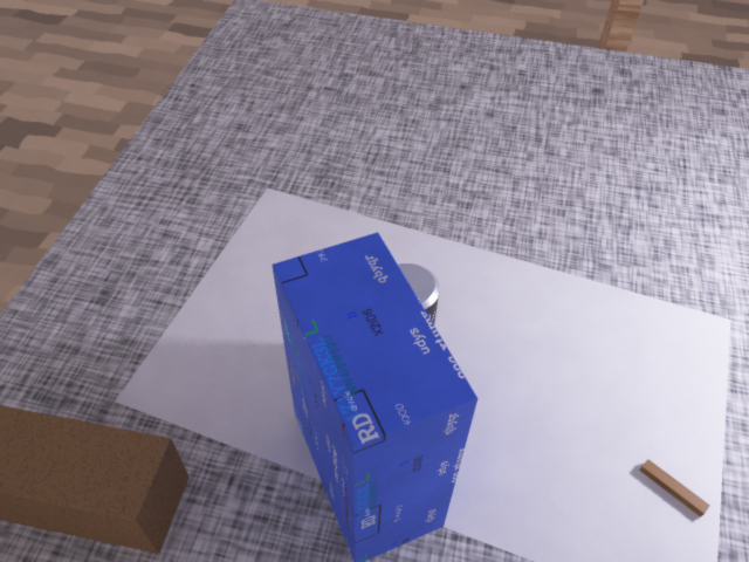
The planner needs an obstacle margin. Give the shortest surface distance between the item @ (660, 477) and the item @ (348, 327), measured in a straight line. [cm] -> 19
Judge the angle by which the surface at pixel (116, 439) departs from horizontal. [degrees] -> 0
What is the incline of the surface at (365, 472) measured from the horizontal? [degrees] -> 90
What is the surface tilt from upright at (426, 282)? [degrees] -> 89
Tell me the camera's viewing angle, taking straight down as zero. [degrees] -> 40
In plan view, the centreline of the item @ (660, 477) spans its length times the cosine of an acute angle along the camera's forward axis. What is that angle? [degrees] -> 46
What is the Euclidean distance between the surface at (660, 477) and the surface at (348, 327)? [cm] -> 34
